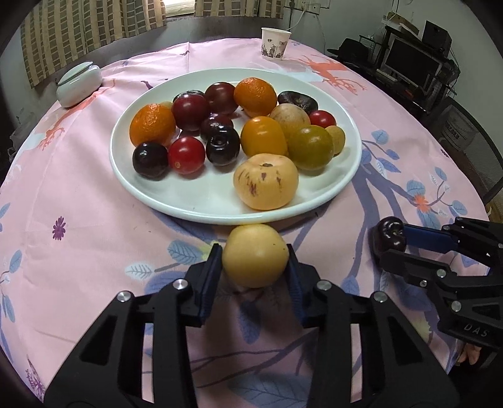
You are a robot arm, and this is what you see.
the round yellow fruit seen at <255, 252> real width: 3.6cm
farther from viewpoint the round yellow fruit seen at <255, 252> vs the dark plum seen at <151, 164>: the dark plum
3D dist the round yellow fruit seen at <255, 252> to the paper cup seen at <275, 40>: 46.0cm
